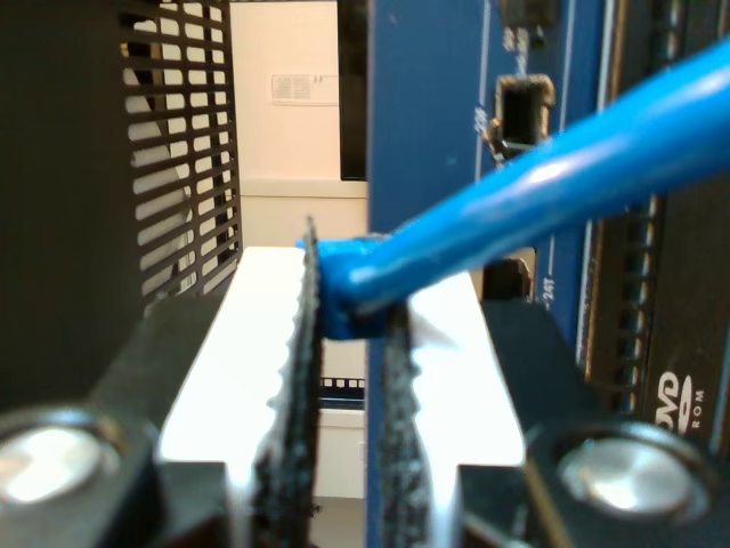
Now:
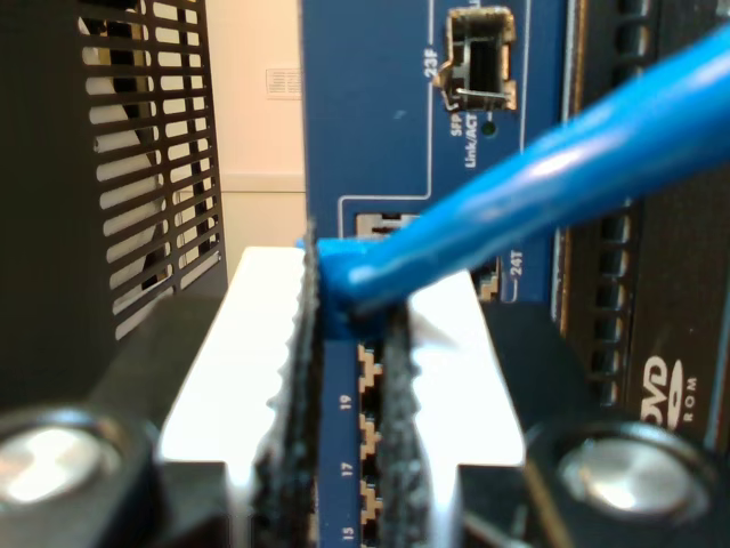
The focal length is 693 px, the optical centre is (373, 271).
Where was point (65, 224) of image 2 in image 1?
[105, 235]
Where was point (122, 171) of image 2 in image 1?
[155, 184]
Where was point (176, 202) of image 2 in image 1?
[201, 213]
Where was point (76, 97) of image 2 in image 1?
[115, 115]
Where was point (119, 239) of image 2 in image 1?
[150, 248]
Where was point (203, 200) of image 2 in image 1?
[224, 210]
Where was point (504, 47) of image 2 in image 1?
[544, 108]
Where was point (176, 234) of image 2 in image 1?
[200, 243]
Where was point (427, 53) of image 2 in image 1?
[477, 110]
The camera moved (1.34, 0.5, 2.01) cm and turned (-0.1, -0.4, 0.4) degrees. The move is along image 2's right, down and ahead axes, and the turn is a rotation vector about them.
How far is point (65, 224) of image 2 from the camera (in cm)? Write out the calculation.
In image 1: (105, 235)
Lens distortion: small
With the camera's turn undone = (105, 235) rotated by (0.1, 0.4, -0.4) degrees = (110, 236)
Parallax in x = 110 − 65 = 45 px
Pixels from centre = 110 − 373 = -263 px
Depth = (focal length × move right − pixels from centre × move ahead) / parallax = (693 × 1.34 − (-263) × 2.01) / 45 = (928.62 − (-528.63)) / 45 = 1457.25 / 45 = 32.4 cm
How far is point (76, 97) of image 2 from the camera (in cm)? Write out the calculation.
In image 1: (115, 115)
Lens distortion: small
With the camera's turn undone = (115, 115) rotated by (0.1, 0.4, -0.4) degrees = (119, 116)
Parallax in x = 119 − 76 = 43 px
Pixels from centre = 119 − 373 = -254 px
Depth = (focal length × move right − pixels from centre × move ahead) / parallax = (693 × 1.34 − (-254) × 2.01) / 43 = (928.62 − (-510.54)) / 43 = 1439.16 / 43 = 33.5 cm
